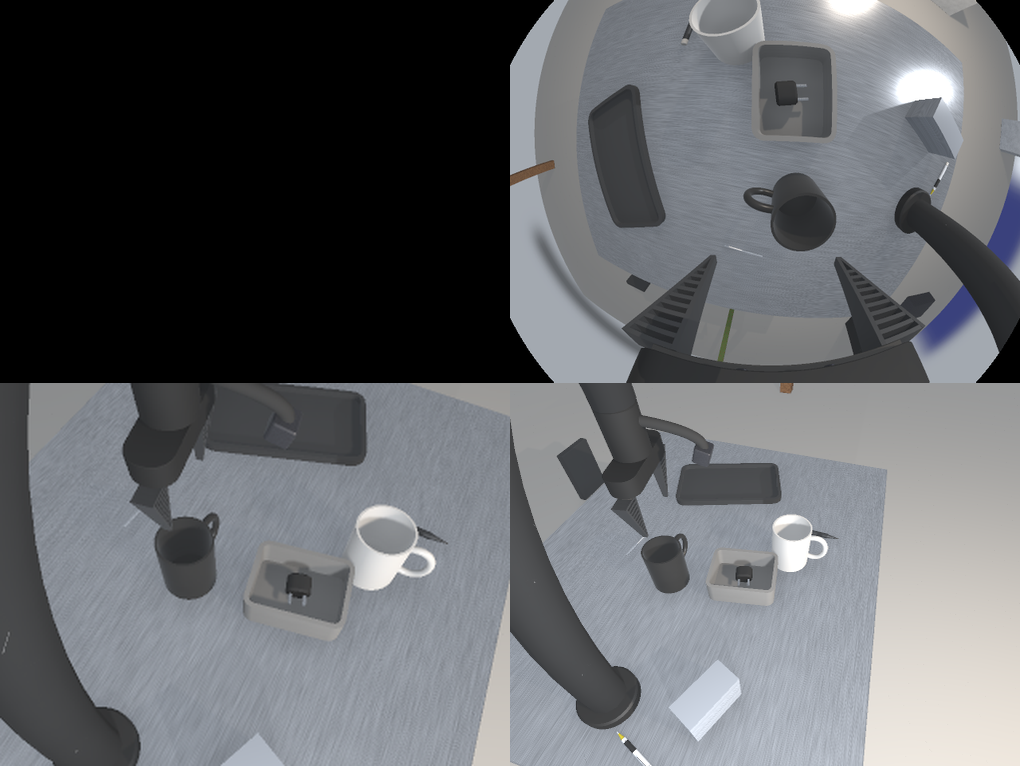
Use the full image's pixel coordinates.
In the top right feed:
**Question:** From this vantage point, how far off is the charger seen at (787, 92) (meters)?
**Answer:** Roughly 0.194 meters

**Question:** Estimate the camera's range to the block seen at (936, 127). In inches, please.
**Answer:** Roughly 6.2 inches

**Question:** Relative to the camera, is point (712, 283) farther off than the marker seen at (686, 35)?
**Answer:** Yes

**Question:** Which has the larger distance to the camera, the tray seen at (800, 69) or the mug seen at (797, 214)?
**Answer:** The mug

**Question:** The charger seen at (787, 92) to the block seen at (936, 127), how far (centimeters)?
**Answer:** Roughly 22.3 centimeters

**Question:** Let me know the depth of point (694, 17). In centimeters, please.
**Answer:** Roughly 11.7 centimeters

